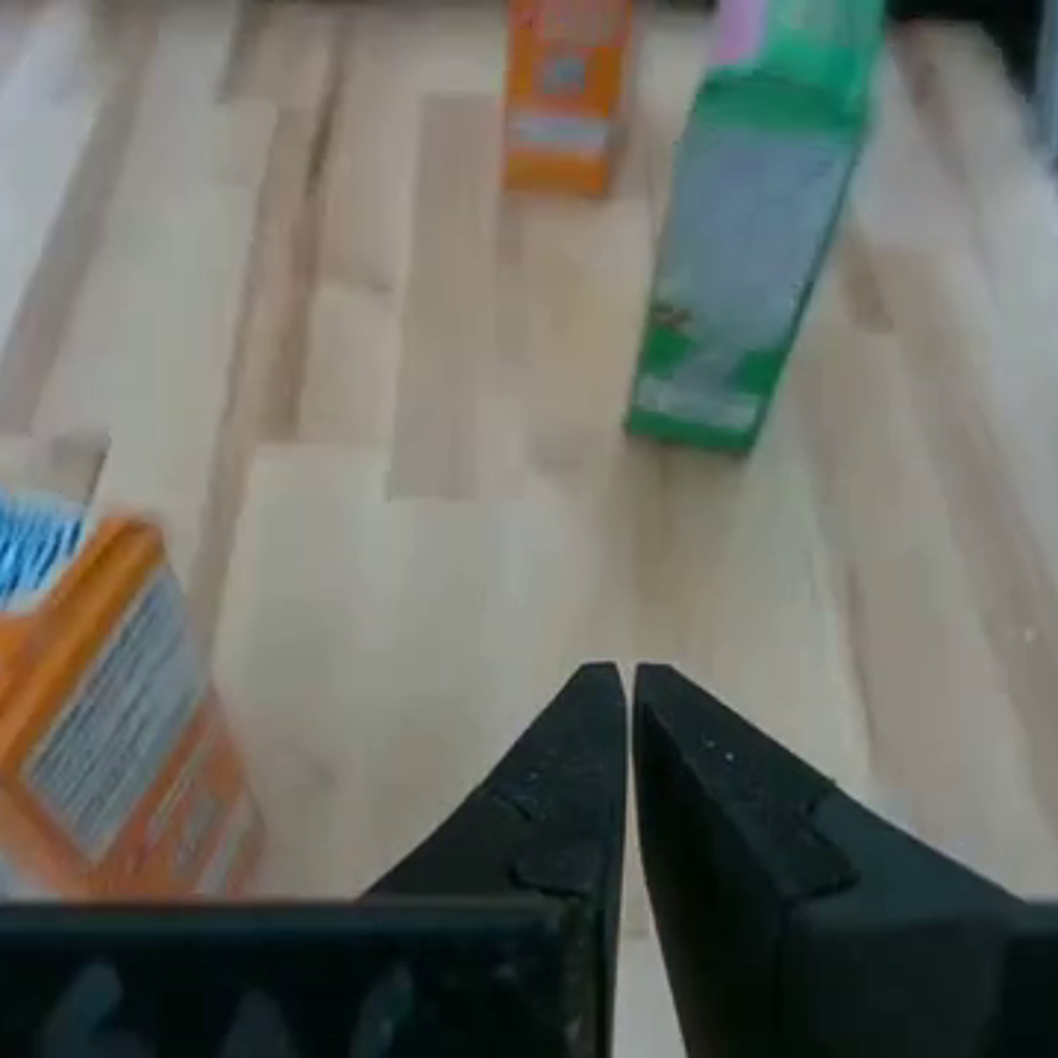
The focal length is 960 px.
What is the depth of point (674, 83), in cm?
42.6
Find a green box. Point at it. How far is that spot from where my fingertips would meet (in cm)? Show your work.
Where the fingertips would meet: at (628, 704), depth ≈ 11.0 cm
Green box: at (771, 145), depth ≈ 21.6 cm
Forward = object depth − fingertip depth = 21.6 − 11.0 = 10.6 cm
Right of the fingertips ≈ 4.3 cm
Down from the fingertips ≈ -10.8 cm
Straight-line distance = √(forward² + right² + down²) = √(10.6² + 4.3² + (-10.8)²) = 15.7 cm
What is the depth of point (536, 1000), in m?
0.036
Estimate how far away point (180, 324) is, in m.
0.324
